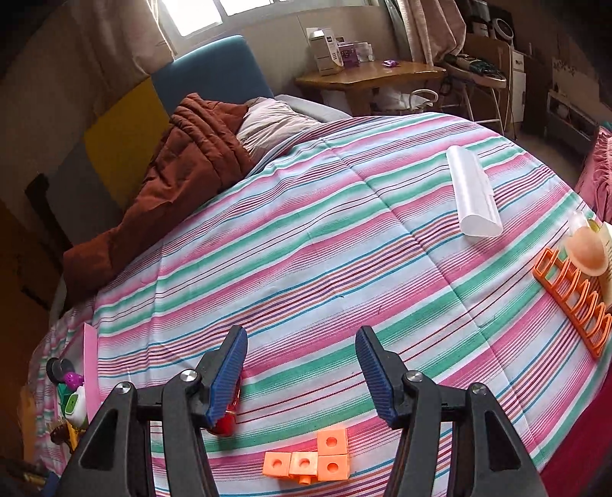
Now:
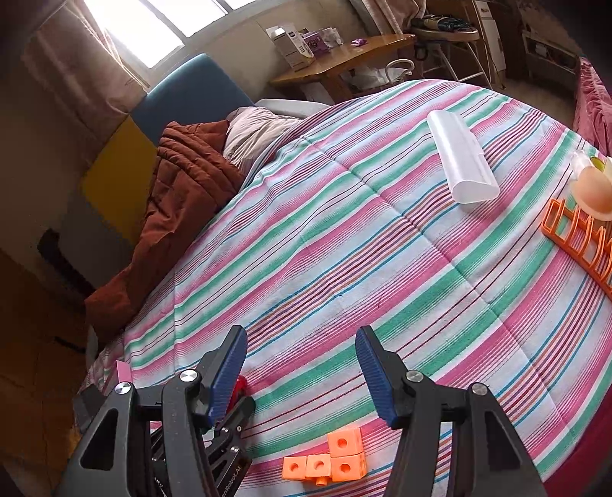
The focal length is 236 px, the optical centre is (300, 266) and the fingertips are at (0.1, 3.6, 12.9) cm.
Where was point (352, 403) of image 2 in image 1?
[341, 403]
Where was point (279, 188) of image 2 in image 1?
[291, 182]
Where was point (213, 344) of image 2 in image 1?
[195, 325]
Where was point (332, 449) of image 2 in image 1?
[320, 447]
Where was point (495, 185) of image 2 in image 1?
[499, 225]
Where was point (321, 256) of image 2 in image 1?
[326, 255]
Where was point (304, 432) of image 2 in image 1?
[289, 427]
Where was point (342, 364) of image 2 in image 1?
[335, 364]
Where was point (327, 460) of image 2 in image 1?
[314, 458]
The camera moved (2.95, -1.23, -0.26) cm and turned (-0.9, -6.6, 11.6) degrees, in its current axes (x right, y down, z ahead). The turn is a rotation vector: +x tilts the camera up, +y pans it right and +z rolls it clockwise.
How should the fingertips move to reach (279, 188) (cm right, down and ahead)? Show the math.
Same point in image 1: (291, 182)
Lens distortion: small
Without the rotation = (291, 182) rotated by (0.9, 6.6, -11.6) degrees = (301, 179)
Parallax in x = 301 − 279 = 22 px
Pixels from centre = 301 − 300 = 1 px
Depth = (focal length × move right − pixels from centre × move ahead) ÷ parallax = (236 × 2.95 − 1 × (-0.26)) ÷ 22 = (696.2 − (-0.26)) ÷ 22 = 696.46 ÷ 22 = 31.7 cm
Right of the camera ≈ -2.9 cm
Down from the camera ≈ -11.0 cm
From the fingertips = (right, down, depth) − fingertips = (-2.9, -11.0, 31.7) − (0.1, 3.6, 12.9) = (-3.0, -14.6, 18.8) cm
Between the fingers? no
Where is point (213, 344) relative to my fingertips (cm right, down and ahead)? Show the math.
Same point in image 1: (195, 325)
Lens distortion: small
Without the rotation = (195, 325) rotated by (0.9, 6.6, -11.6) degrees = (239, 335)
Parallax in x = 239 − 213 = 26 px
Pixels from centre = 239 − 300 = -61 px
Depth = (focal length × move right − pixels from centre × move ahead) ÷ parallax = (236 × 2.95 − (-61) × (-0.26)) ÷ 26 = (696.2 − 15.86) ÷ 26 = 680.34 ÷ 26 = 26.2 cm
Right of the camera ≈ -10.7 cm
Down from the camera ≈ 9.5 cm
From the fingertips = (right, down, depth) − fingertips = (-10.7, 9.5, 26.2) − (0.1, 3.6, 12.9) = (-10.8, 5.9, 13.3) cm
Between the fingers? no
